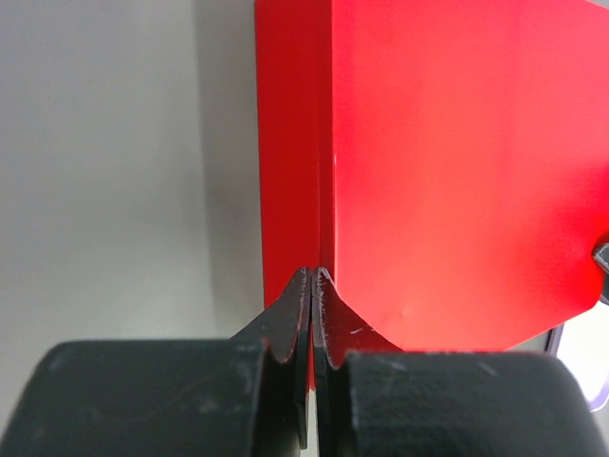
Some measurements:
Can you measure the spot at 530,103 to the spot at 477,267, in millimetres? Number only. Answer: 114
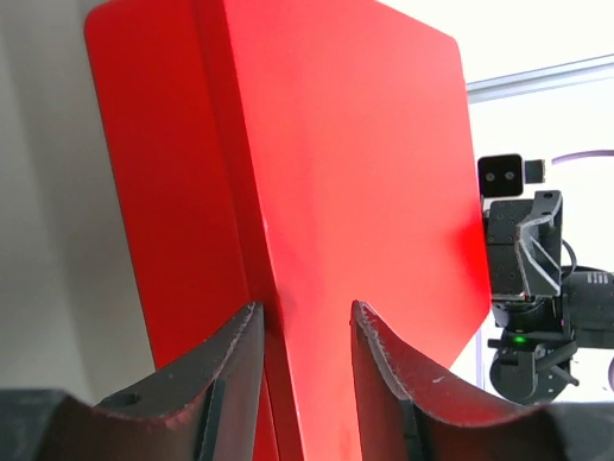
Can you measure the spot at 387,36 to the spot at 426,166, in millimetres? Number only. Answer: 79
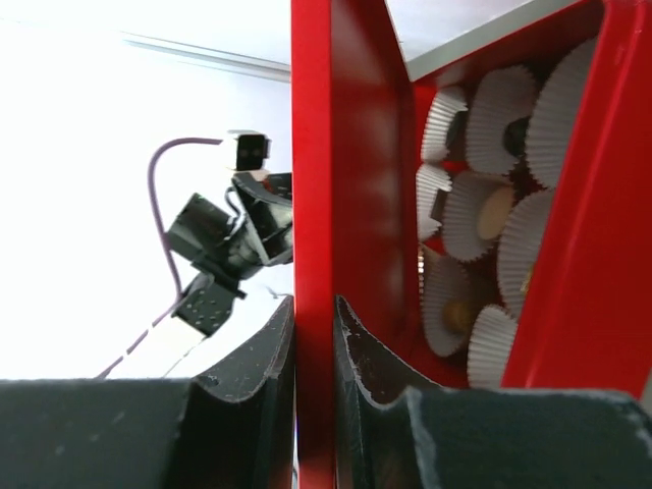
Can you measure the spot at 95,256 to the spot at 133,266, in millimetres? Number only. Answer: 79
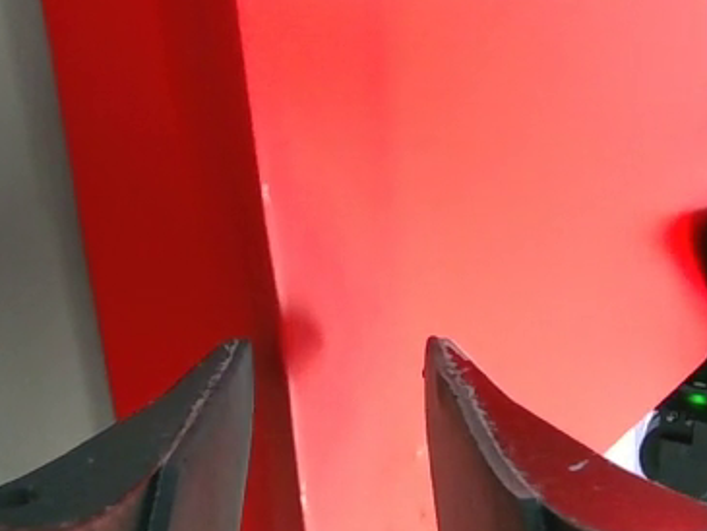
Can you measure the spot at 215,458 to the spot at 669,55, in millimetres? Number only. Answer: 246
